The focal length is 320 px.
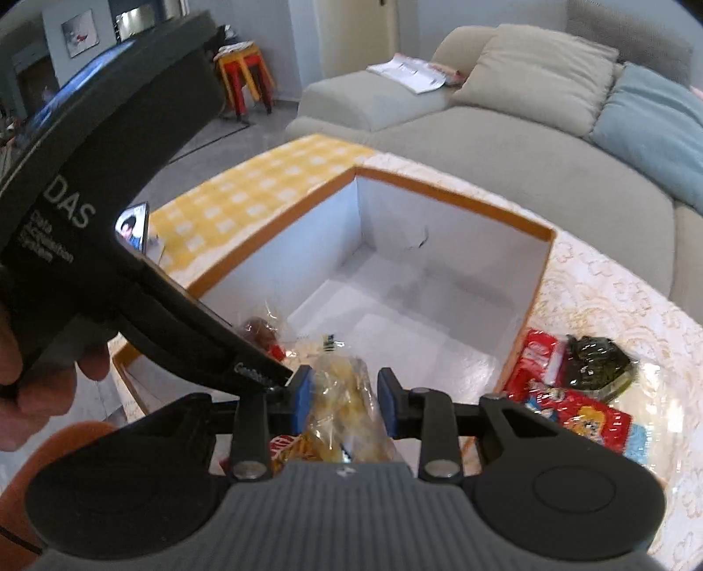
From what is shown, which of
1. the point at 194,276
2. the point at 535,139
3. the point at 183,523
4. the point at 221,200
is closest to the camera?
the point at 183,523

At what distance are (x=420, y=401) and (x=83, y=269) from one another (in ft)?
0.343

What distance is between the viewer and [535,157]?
1.802 feet

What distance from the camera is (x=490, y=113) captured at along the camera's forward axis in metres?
0.726

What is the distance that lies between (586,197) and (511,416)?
22.86 inches

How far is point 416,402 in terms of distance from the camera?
0.330 feet

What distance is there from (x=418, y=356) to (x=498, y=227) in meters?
0.138

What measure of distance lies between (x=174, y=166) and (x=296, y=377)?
218.1cm

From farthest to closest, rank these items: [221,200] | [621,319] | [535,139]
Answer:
1. [535,139]
2. [221,200]
3. [621,319]

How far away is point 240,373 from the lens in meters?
0.103

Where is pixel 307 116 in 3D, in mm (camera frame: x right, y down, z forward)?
(-109, -523, 848)

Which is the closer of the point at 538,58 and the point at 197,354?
the point at 197,354

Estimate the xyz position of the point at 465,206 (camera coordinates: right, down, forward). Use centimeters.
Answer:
(10.7, -8.2, 27.5)

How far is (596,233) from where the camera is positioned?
1.328ft

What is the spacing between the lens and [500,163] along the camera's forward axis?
1.786 ft

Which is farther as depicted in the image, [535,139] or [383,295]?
[535,139]

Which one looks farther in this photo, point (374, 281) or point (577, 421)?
point (374, 281)

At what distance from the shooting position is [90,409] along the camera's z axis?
0.756m

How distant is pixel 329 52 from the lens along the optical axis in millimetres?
1915

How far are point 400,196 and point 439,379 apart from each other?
0.179m

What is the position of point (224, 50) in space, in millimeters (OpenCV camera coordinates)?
(-886, -1807, 1781)

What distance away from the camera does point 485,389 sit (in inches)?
10.37

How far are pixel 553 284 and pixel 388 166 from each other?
0.345 m
